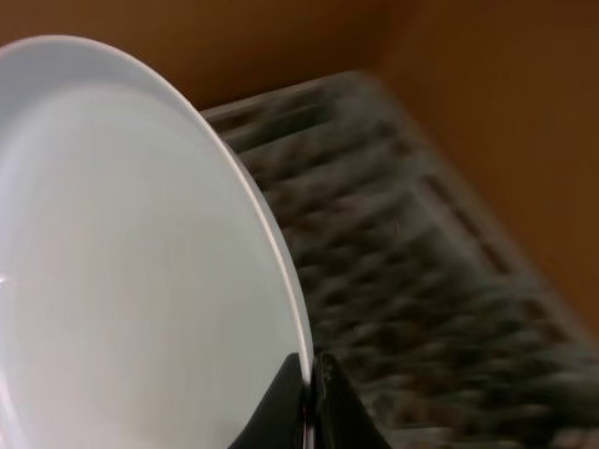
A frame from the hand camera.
[request] What's the distance from my viewpoint to the spot at 522,336 (mm)? Tell me briefly.
[reply] It's roughly 494 mm from the lens.
[request] Are the camera and the spot at 4,166 separated by more than 400 mm? Reply YES or NO.
[reply] NO
[request] How far away from the viewer does the spot at 426,160 sit (mm)? Tell me briefly.
[reply] Looks like 532 mm.
